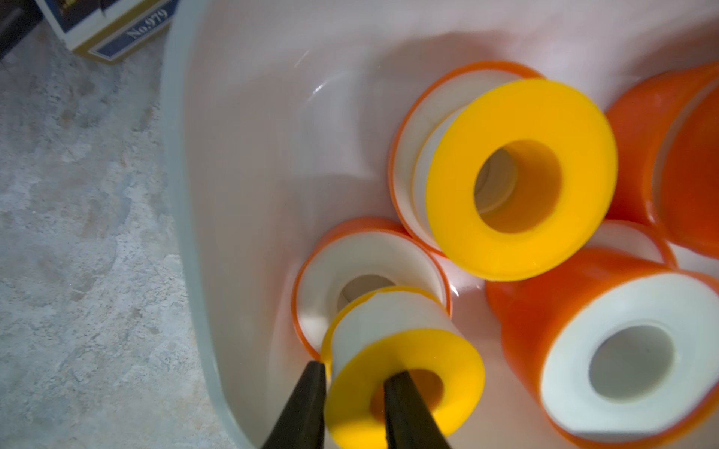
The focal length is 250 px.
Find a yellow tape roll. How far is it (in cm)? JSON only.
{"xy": [533, 117], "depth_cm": 7.2}
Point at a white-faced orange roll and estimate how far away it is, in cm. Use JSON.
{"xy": [610, 329], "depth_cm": 8.7}
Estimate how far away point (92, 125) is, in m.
0.127
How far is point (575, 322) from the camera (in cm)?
8.6
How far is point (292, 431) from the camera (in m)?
0.062
